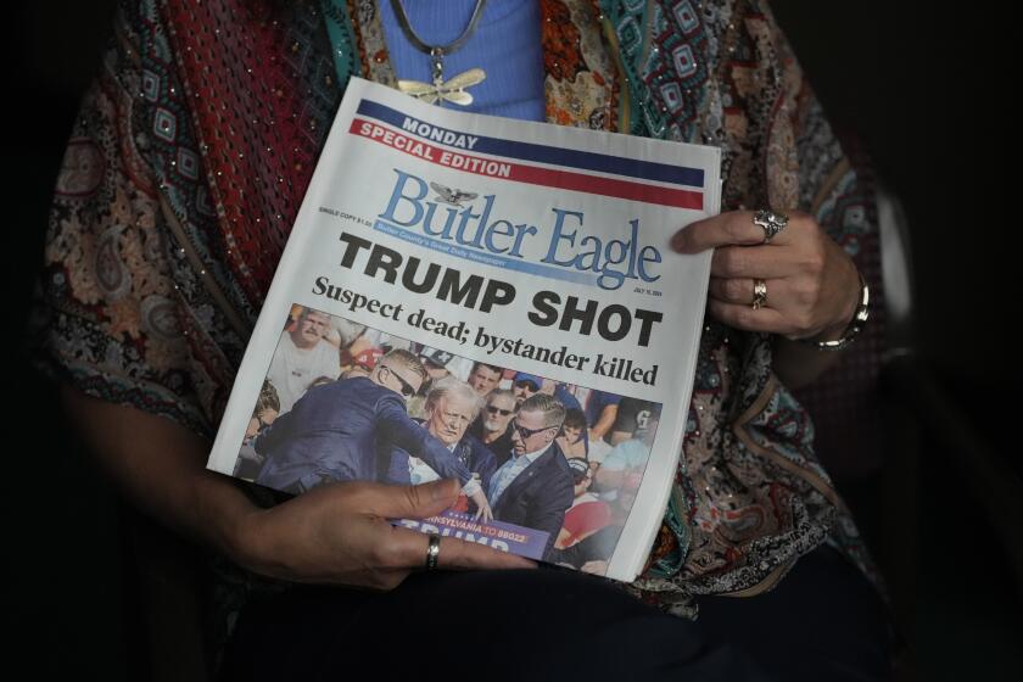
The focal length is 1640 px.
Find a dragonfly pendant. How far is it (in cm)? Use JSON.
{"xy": [445, 88], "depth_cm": 115.4}
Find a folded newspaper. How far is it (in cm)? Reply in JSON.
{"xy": [482, 328], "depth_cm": 104.3}
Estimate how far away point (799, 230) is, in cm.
110.0
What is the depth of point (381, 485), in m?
1.027
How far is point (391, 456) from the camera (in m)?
1.037
